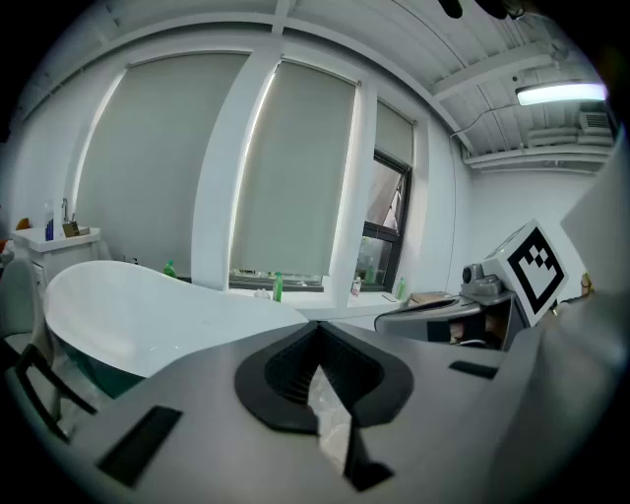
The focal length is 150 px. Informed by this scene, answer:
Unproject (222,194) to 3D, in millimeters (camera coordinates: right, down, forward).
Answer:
(-520, -316, 728)

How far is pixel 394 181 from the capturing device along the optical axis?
60.37 inches

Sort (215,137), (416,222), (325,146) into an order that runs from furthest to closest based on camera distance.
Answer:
(416,222) > (325,146) > (215,137)

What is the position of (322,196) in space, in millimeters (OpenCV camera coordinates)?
(51, -407, 1075)

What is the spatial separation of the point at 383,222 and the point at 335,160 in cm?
92.4

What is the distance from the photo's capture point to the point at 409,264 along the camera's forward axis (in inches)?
54.47

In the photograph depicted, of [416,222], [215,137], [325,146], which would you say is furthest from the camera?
[416,222]

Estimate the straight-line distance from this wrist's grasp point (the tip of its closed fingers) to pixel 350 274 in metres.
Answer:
0.98

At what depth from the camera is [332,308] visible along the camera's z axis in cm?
105.1

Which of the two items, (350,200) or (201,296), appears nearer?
(201,296)

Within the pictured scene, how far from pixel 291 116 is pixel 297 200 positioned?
0.67 metres

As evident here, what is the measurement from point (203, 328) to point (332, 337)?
1004mm

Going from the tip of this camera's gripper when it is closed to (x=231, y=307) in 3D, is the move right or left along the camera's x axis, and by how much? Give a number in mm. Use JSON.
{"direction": "left", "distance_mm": 491}

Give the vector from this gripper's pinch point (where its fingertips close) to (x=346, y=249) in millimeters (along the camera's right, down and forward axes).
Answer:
(211, -60, 910)

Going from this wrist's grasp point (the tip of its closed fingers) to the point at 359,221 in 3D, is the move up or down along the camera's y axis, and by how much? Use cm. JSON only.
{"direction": "up", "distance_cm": 25.3}

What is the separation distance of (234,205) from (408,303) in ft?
5.77

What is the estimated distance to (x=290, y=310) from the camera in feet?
2.60

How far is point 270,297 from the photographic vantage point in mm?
982

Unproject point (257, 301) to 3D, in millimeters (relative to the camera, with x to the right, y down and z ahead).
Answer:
(-335, 296, 801)

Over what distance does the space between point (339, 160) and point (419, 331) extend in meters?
1.24

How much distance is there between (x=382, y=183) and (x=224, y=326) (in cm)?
191.4

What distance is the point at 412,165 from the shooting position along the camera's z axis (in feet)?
4.50

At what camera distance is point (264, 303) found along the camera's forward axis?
2.657 feet

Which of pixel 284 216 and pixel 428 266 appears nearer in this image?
pixel 284 216

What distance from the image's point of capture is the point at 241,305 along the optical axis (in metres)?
0.78

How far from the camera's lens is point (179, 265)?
2.662 feet
